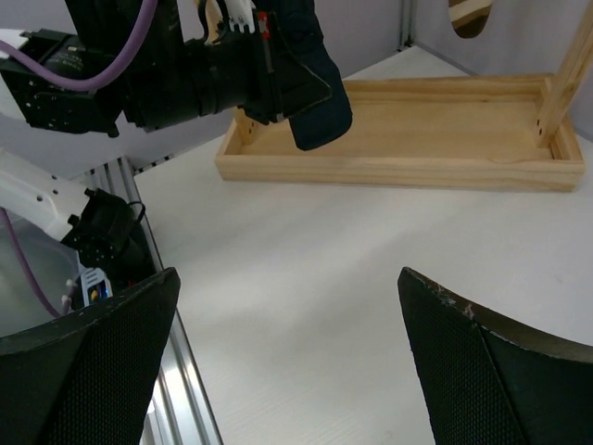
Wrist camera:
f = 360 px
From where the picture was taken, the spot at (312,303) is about 0.50 meters away.
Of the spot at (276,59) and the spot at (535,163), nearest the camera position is the spot at (276,59).
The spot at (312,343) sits 0.46 meters from the camera.
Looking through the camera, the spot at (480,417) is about 0.09 meters away.
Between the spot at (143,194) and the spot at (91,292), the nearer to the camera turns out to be the spot at (91,292).
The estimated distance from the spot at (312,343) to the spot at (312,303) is 0.06 meters.
